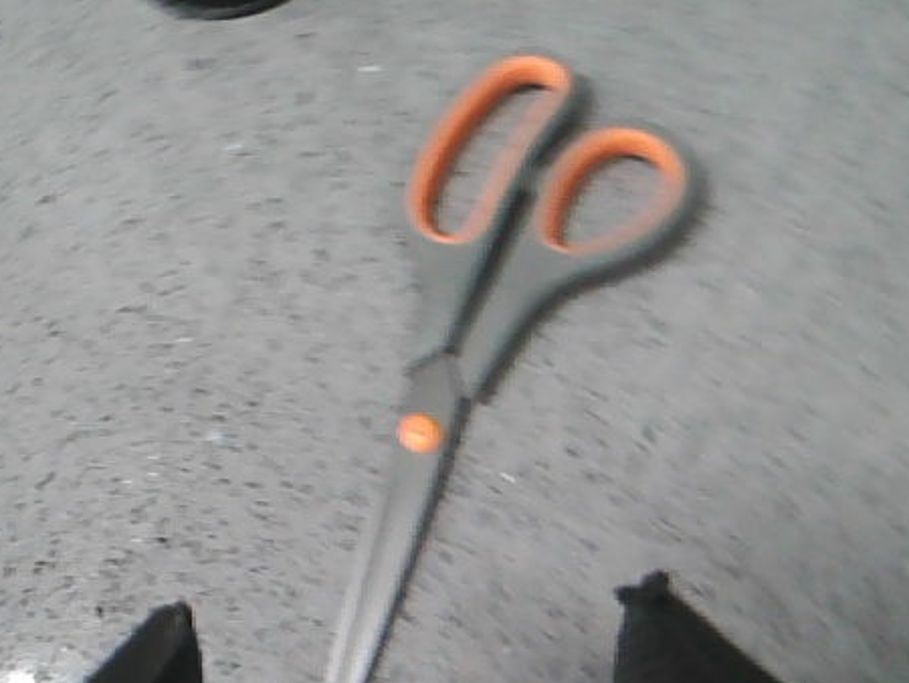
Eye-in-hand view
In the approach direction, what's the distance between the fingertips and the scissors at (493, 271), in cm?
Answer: 17.2
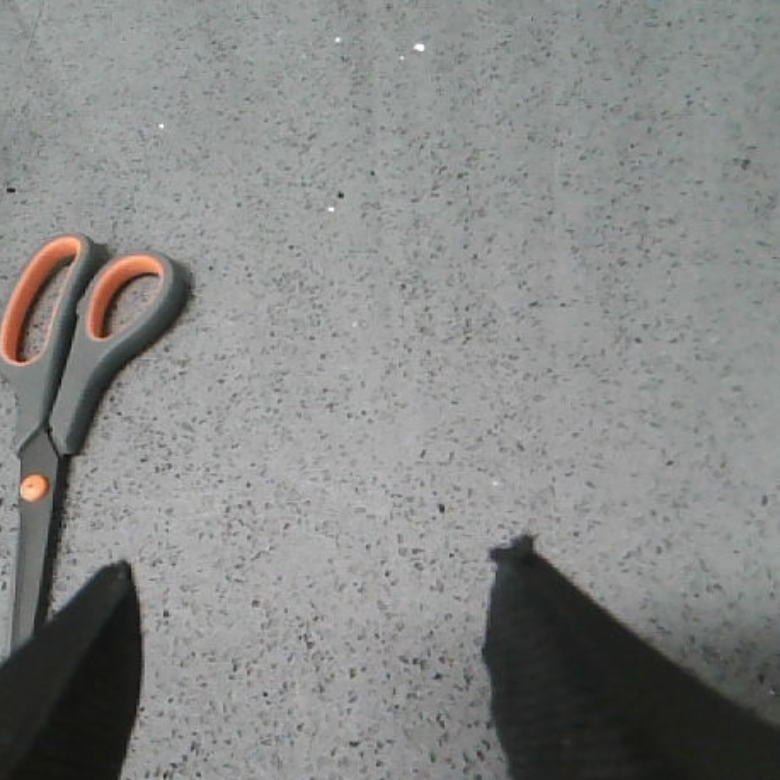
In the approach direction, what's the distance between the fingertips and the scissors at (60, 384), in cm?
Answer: 21.1
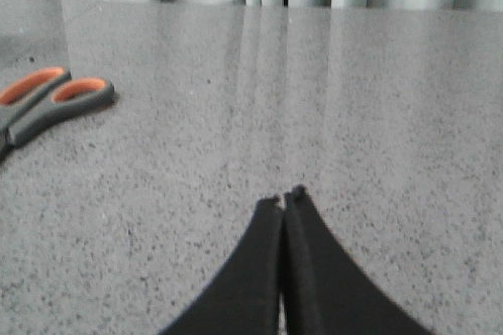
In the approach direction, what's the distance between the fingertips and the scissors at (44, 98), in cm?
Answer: 24.0
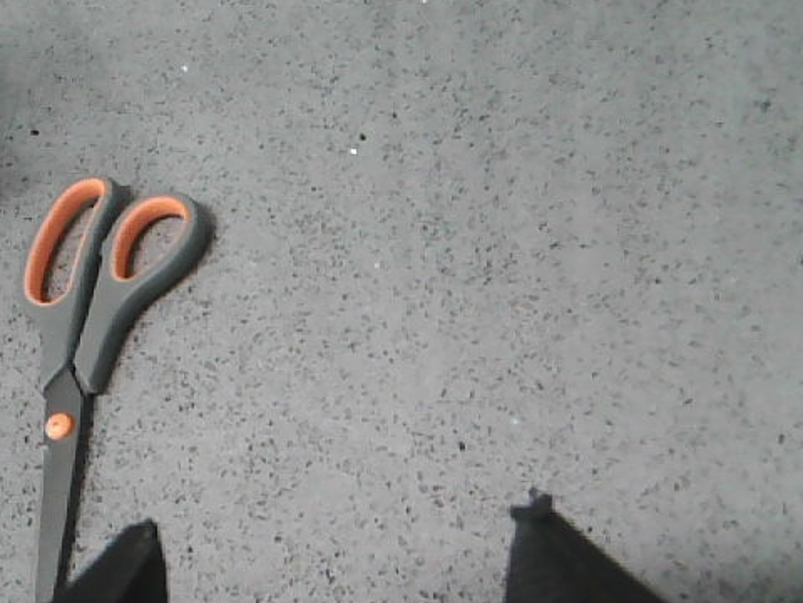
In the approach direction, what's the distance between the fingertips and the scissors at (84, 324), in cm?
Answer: 21.6
